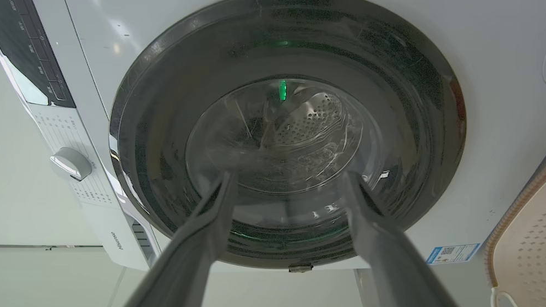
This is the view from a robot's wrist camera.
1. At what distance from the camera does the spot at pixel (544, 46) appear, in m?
Approx. 0.336 metres.
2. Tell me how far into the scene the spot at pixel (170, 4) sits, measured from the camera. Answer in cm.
Approx. 30.0 centimetres.
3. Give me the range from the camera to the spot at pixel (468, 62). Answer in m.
Approx. 0.344 metres.
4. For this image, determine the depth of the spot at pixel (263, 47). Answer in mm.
Approx. 288 millimetres.
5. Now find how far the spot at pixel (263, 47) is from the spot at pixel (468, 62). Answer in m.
Approx. 0.272 metres.
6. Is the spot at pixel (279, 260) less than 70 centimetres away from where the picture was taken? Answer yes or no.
Yes.
